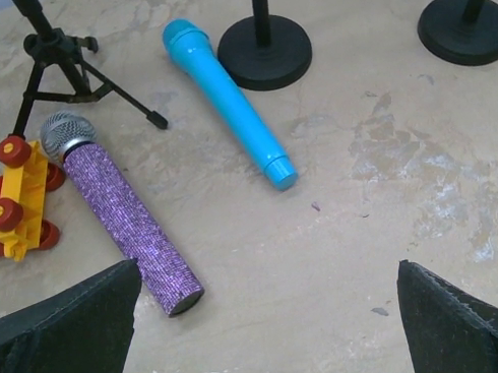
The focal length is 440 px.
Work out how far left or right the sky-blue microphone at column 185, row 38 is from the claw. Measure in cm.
Left by 10.6 centimetres.
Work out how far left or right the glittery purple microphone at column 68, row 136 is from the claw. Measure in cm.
Left by 20.3 centimetres.
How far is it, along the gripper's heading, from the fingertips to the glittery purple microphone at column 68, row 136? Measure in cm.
Roughly 23.6 centimetres.
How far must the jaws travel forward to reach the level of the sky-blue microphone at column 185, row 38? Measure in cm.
Roughly 35.8 centimetres.
